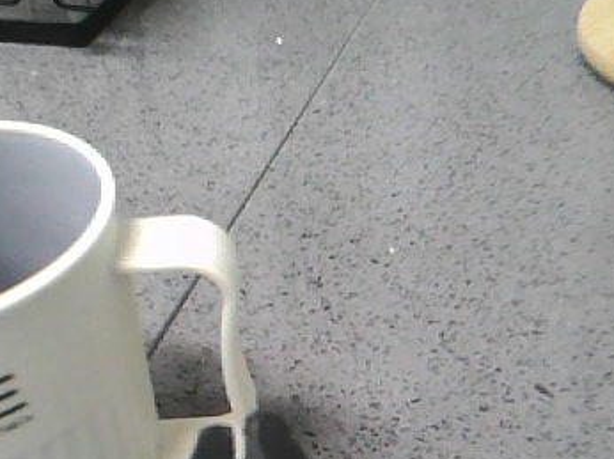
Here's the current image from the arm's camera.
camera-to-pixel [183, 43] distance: 18.6 inches.
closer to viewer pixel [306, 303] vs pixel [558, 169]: Pixel [306, 303].
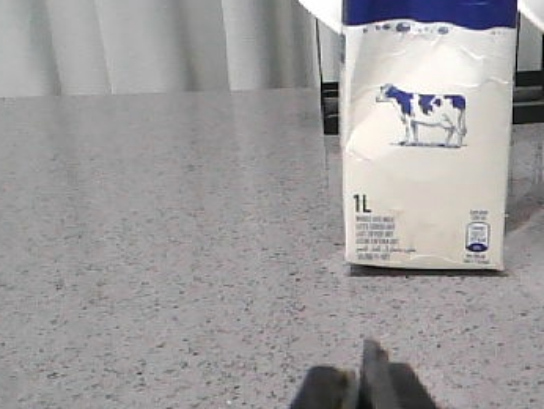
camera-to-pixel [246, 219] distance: 17.3 inches.
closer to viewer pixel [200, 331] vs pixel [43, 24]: Pixel [200, 331].
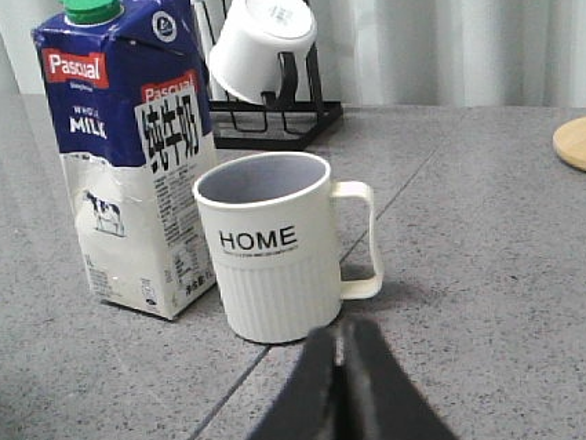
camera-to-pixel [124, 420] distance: 14.9 inches.
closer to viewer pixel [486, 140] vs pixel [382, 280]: Pixel [382, 280].
